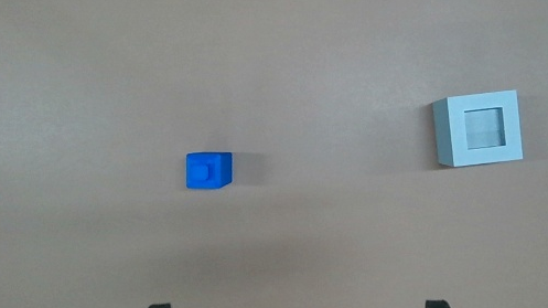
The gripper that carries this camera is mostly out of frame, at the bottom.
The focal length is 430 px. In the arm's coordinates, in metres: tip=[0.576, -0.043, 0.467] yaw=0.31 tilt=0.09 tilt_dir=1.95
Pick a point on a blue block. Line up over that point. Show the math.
Blue block: at (208, 169)
Going straight down, the gripper lands at: (328, 178)
Offset right in the picture ~ -0.154 m
Offset up in the picture ~ 0.022 m
Picture right, in the arm's axes = (cos(yaw), sin(yaw)) = (cos(0.31), sin(0.31)) = (0.952, 0.305)
Picture up, in the arm's axes = (-sin(yaw), cos(yaw)) = (-0.305, 0.952)
Move = offset right * picture right + offset up * picture up = -0.154 * (0.952, 0.305) + 0.022 * (-0.305, 0.952) = (-0.153, -0.026) m
Target = tip + move = (0.576, -0.043) + (-0.153, -0.026) = (0.423, -0.069) m
Length of the move = sqrt((-0.153)**2 + (-0.026)**2) = 0.155 m
Lined up to begin with (within 0.02 m)? 0.155 >= 0.02, so no
